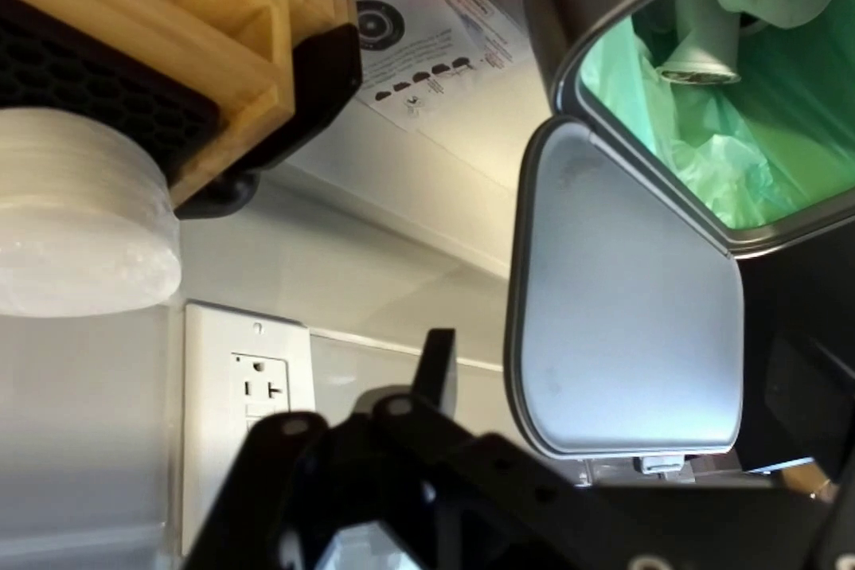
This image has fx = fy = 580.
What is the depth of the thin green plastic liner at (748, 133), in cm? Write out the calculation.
Actual size ≈ 11.5 cm
Endpoints: (742, 37), (754, 227)
Apparent size = √((754 − 742)² + (227 − 37)²) = 190 px
Depth = focal length × actual size / apparent size = 580 × 11.5 / 190 = 35.1 cm
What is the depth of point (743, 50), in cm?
35.4
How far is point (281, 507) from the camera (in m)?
0.087
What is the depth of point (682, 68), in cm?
33.5
